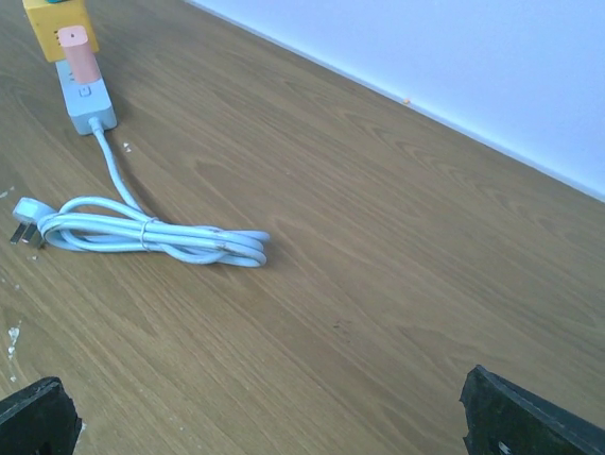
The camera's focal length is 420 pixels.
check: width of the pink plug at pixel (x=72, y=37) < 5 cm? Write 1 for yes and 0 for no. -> 1
